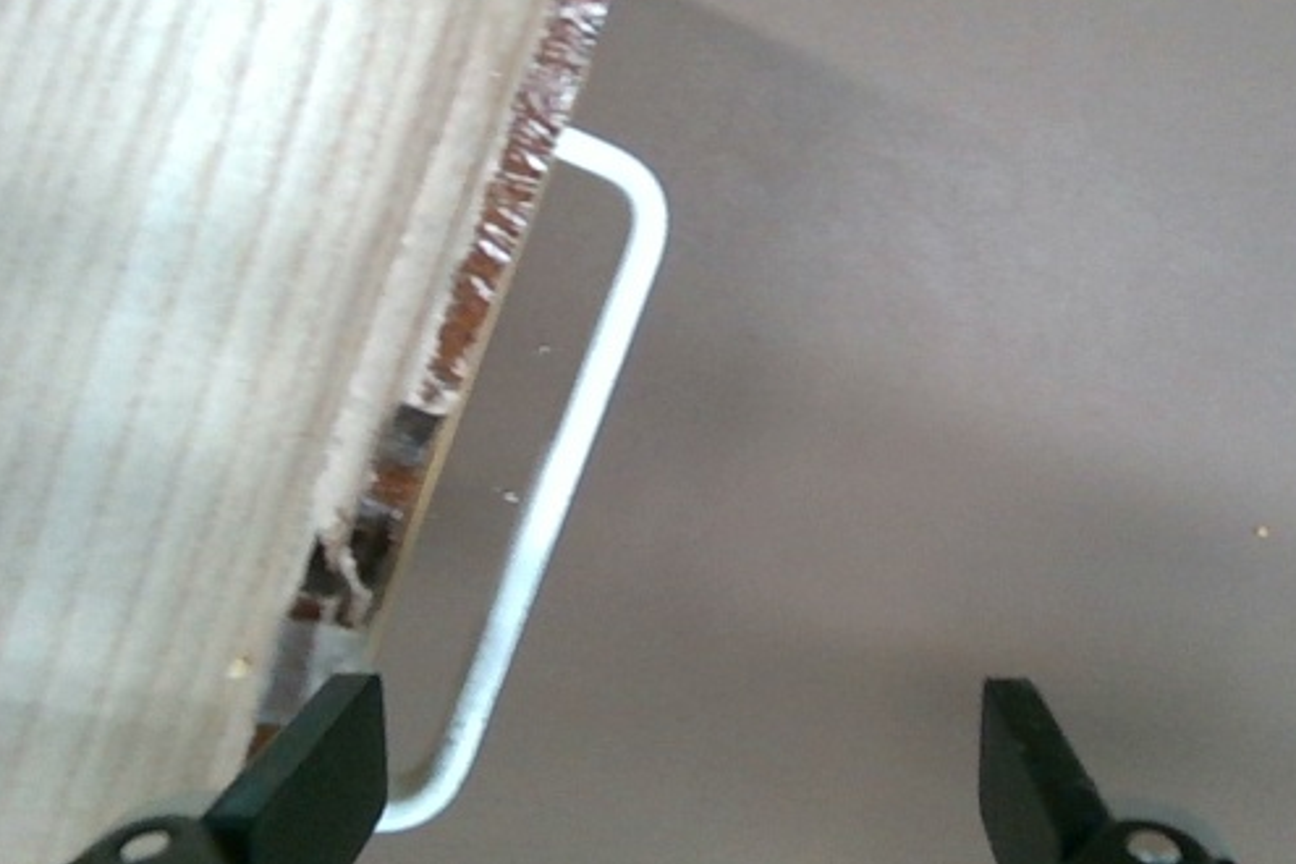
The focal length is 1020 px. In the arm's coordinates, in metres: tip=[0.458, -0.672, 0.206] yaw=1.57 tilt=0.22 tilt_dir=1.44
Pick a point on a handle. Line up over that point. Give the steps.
Handle: at (428, 789)
Spot straight below the gripper: (594, 455)
Error right in the picture ≈ -0.065 m
Error up in the picture ≈ -0.123 m
Picture right, in the arm's axes = (cos(yaw), sin(yaw)) = (cos(1.57), sin(1.57)) = (0.001, 1.000)
Picture up, in the arm's axes = (-sin(yaw), cos(yaw)) = (-1.000, 0.001)
Move = error right * picture right + error up * picture up = -0.065 * (0.001, 1.000) + (-0.123) * (-1.000, 0.001) = (0.123, -0.065) m
Goal = tip + move = (0.458, -0.672) + (0.123, -0.065) = (0.581, -0.737) m
Length of the move = sqrt(0.123^2 + (-0.065)^2) = 0.139 m
Lined up before moving (within 0.02 m)? 0.139 >= 0.02, so no
